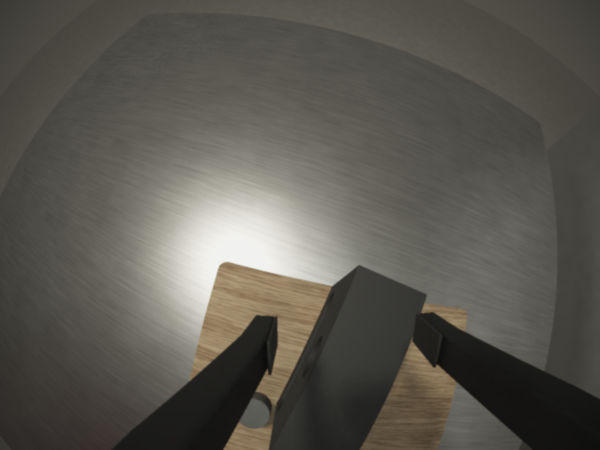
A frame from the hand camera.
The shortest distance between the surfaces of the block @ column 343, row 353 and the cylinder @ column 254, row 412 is 6 millimeters.
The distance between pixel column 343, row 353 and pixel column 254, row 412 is 157 millimeters.
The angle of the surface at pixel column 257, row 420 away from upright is 90°.
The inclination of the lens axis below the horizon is 70°.
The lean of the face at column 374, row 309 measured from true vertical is 90°.
